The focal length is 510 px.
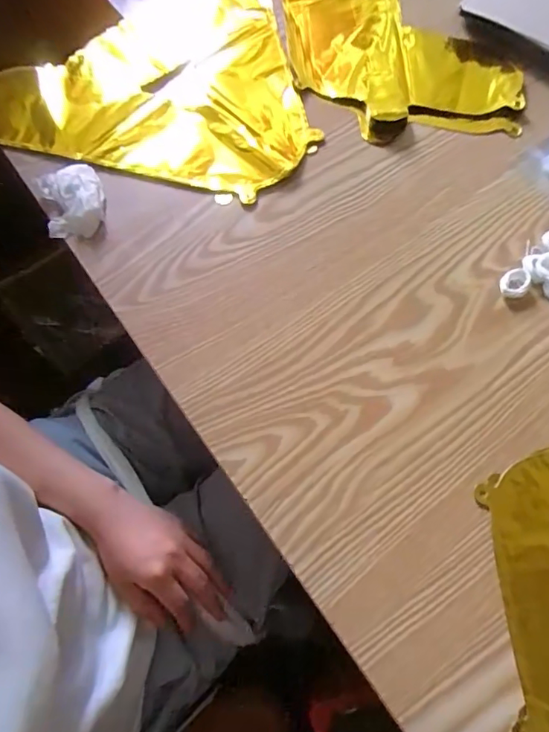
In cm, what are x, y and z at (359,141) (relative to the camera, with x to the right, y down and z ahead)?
(9.0, -23.8, 54.0)

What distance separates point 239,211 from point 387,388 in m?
0.230

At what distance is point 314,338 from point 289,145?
0.226 m

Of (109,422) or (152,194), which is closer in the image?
(152,194)

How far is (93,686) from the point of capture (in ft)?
1.323

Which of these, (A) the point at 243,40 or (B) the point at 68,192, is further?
(A) the point at 243,40

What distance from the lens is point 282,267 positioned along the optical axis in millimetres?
485

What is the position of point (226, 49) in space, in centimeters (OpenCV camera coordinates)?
(-5.6, -37.0, 59.4)

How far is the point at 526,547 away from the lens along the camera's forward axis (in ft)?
1.252

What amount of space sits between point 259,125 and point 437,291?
26.4 cm

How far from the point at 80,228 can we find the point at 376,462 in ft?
1.170

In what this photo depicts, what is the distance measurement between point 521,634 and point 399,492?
125mm

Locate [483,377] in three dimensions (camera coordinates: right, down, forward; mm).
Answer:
(178, 10, 434)

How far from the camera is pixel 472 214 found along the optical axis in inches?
19.77

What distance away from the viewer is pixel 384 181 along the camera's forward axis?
1.701 ft

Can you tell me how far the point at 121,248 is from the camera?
1.619 ft

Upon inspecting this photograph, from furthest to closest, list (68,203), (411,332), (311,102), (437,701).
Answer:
(311,102) > (68,203) > (411,332) > (437,701)

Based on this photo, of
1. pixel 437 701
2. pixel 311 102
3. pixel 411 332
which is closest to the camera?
pixel 437 701

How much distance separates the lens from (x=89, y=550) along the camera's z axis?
44.7 centimetres

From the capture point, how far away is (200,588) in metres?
0.457

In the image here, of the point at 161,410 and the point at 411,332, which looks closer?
the point at 411,332

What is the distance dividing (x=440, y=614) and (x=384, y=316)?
0.796 feet

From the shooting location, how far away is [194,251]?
1.612 ft
